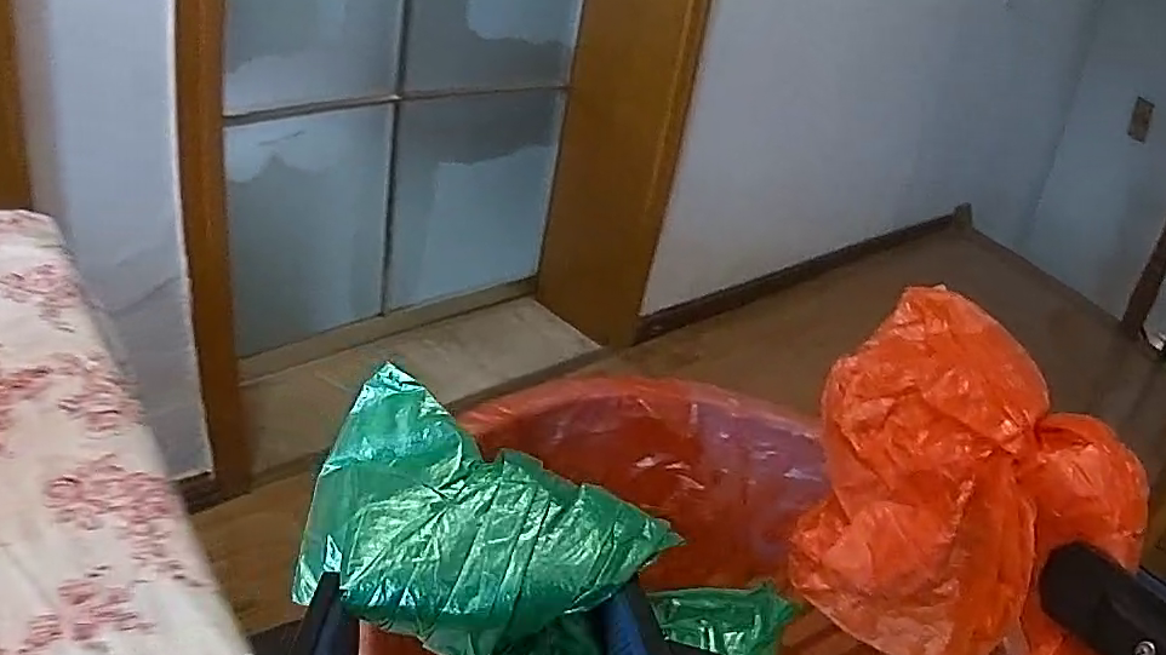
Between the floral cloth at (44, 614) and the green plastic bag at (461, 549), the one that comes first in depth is the green plastic bag.
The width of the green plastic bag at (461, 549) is 3.4 centimeters.
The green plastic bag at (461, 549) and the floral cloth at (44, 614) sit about 16.9 centimeters from each other.
